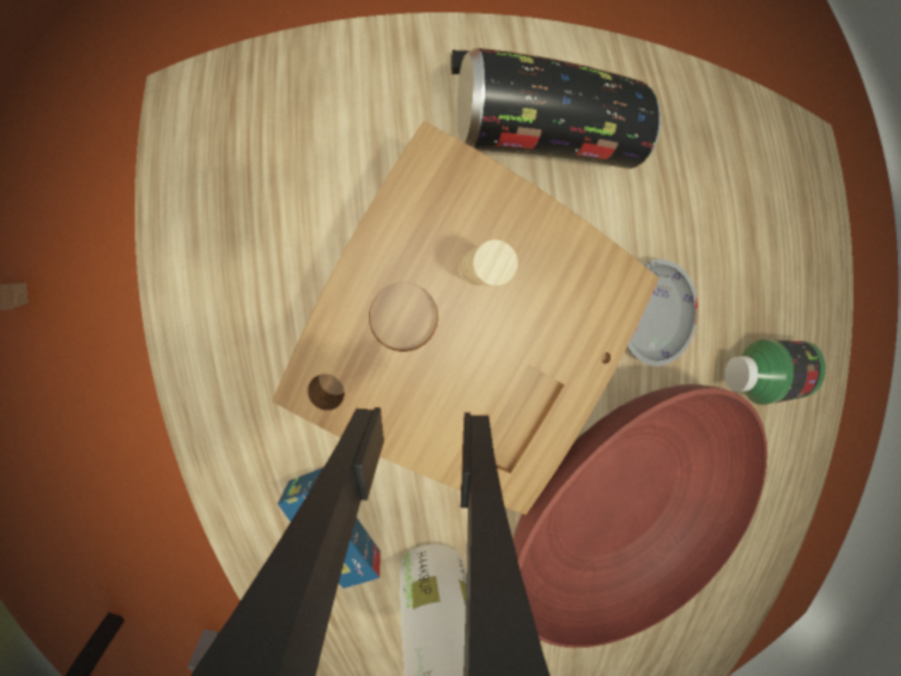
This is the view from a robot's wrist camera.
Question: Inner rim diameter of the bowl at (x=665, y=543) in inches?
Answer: 9.4 inches

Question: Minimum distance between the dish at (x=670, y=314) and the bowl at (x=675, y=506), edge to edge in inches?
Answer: 0.9 inches

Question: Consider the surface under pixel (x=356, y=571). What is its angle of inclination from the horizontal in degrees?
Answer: 0 degrees

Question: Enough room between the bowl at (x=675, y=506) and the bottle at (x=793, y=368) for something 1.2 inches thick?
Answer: Nope

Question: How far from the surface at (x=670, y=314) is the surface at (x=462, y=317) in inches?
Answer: 7.5 inches

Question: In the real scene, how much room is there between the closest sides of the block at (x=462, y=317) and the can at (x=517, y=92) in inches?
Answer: 0.5 inches

